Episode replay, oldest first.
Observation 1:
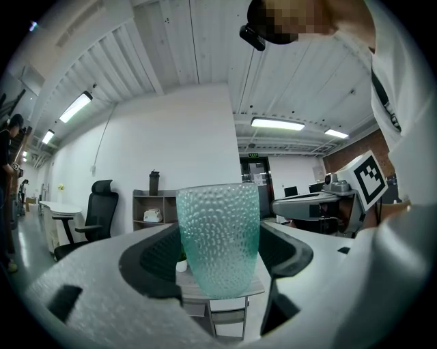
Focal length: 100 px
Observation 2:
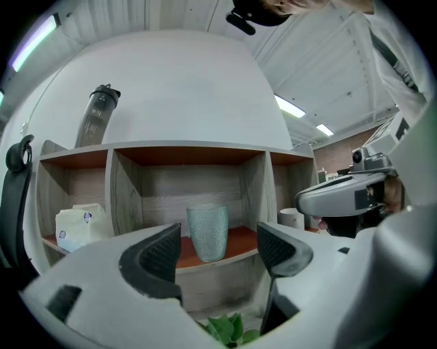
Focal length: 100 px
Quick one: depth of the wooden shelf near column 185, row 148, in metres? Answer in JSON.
{"result_m": 0.17}
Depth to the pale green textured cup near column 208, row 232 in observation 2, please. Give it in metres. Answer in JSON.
{"result_m": 0.15}
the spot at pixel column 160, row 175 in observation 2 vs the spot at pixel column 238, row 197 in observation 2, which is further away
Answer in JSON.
{"result": "spot at pixel column 238, row 197 in observation 2"}
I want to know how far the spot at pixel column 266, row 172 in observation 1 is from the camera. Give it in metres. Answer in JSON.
{"result_m": 3.64}
